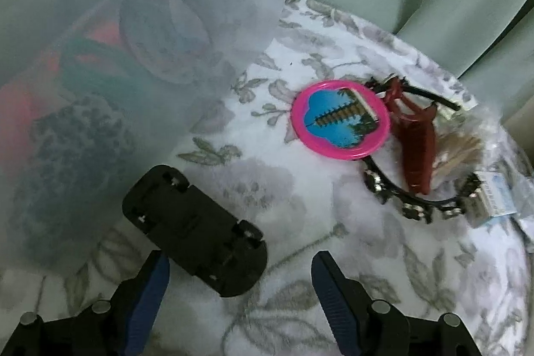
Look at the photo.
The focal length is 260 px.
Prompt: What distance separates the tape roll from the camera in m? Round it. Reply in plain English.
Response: Roughly 0.08 m.

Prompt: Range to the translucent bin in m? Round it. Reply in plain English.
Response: I'd say 0.05 m.

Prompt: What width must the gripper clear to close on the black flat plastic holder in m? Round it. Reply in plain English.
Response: Something like 0.03 m.

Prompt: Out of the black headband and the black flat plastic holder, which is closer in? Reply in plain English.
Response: I'd say the black flat plastic holder.

